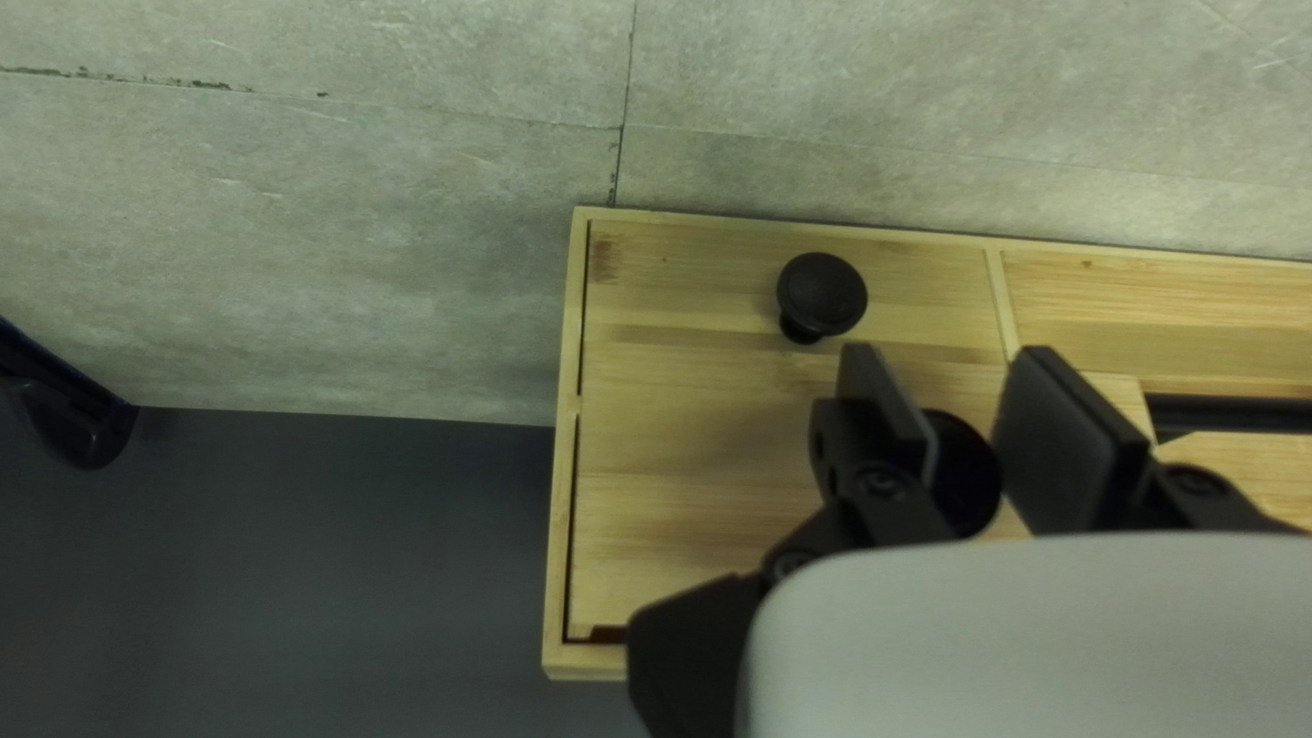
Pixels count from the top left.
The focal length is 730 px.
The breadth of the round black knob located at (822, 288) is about 2.7cm.
